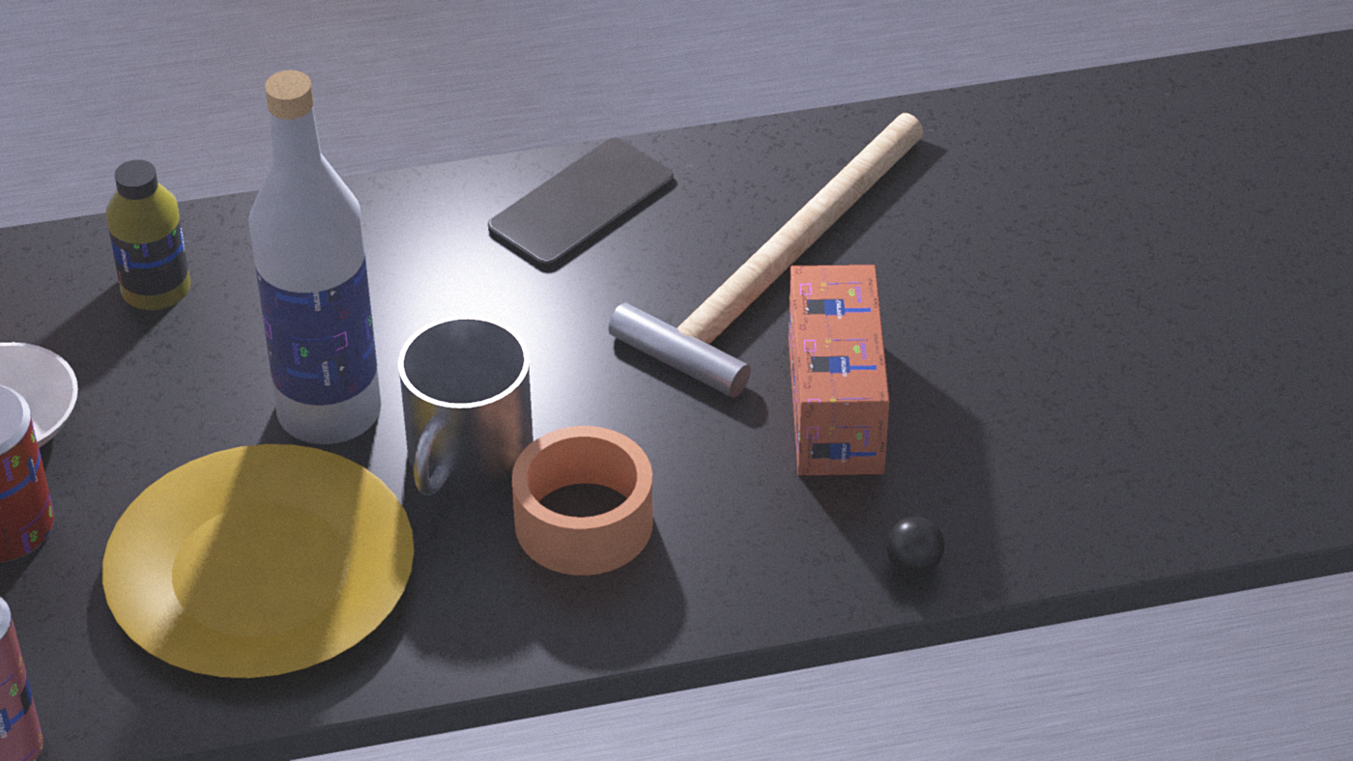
Checking: how far is the phone at pixel x=580, y=202 from my camera right now? -> 2.22 m
Which of the spot at pixel x=2, y=82 or the hammer at pixel x=760, y=271 is the shorter distance from the camera? -> the hammer at pixel x=760, y=271
Identify the one closer to the camera: the spot at pixel x=909, y=185 or the spot at pixel x=681, y=608. -> the spot at pixel x=681, y=608
distance camera the bottle at pixel x=147, y=239 -> 2.10 m
Camera-to-spot at pixel x=1196, y=475 range? -> 2.03 m
Depth reading at the spot at pixel x=324, y=393? -> 2.02 m
